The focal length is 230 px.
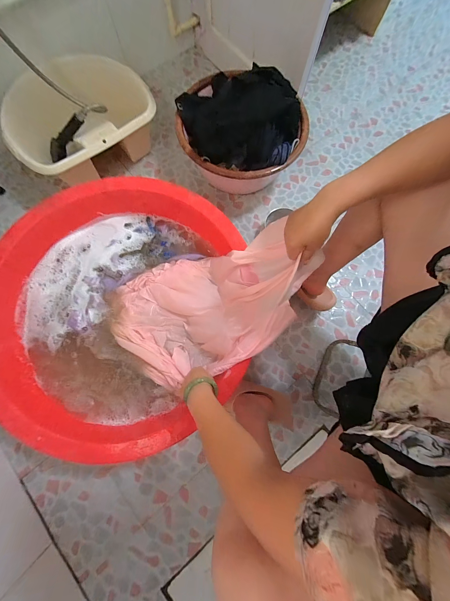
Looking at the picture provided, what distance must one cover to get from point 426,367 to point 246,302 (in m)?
0.362

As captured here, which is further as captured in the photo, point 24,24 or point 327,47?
point 327,47

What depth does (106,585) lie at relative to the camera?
1.824 ft

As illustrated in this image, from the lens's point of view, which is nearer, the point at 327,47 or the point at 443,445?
the point at 443,445

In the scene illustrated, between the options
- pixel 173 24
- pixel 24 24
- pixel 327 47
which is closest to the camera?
pixel 24 24

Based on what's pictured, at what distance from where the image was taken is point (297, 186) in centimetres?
84.8

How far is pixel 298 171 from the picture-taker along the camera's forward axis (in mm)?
867

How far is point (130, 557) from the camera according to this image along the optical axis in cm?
57.4

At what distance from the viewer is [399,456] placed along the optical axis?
6.87 inches

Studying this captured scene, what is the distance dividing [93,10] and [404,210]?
1.143 m

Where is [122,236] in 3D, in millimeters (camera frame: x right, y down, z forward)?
(-313, -194, 700)

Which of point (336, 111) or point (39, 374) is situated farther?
point (336, 111)

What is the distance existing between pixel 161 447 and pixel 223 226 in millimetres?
533

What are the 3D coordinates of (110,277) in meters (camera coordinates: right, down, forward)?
(-0.330, -0.066, 0.662)

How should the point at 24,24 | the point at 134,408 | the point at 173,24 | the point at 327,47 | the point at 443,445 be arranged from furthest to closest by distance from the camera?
the point at 327,47
the point at 173,24
the point at 24,24
the point at 134,408
the point at 443,445

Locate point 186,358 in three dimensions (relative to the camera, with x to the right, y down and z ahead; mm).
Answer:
(-103, 156, 621)

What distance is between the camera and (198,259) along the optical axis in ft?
2.267

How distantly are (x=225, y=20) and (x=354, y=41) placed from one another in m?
0.637

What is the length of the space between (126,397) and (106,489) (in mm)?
261

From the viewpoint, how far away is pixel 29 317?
0.635 metres

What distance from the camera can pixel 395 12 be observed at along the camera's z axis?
3.633 ft

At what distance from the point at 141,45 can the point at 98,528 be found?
1.591 meters

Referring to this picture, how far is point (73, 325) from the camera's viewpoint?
62.7 cm
